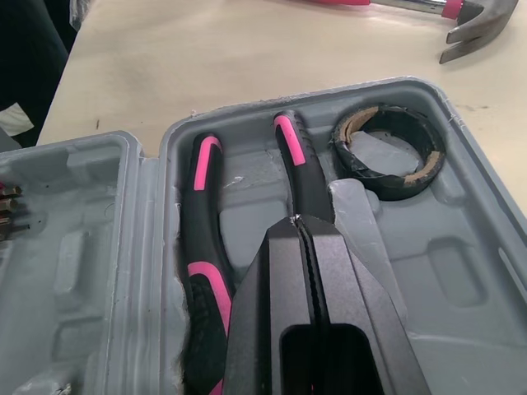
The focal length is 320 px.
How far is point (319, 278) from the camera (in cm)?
6.5
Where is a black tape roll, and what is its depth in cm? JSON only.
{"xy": [408, 125], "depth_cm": 13.7}
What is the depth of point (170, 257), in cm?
11.4
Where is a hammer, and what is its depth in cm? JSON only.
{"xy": [482, 18], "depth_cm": 16.7}
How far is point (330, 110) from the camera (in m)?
0.143
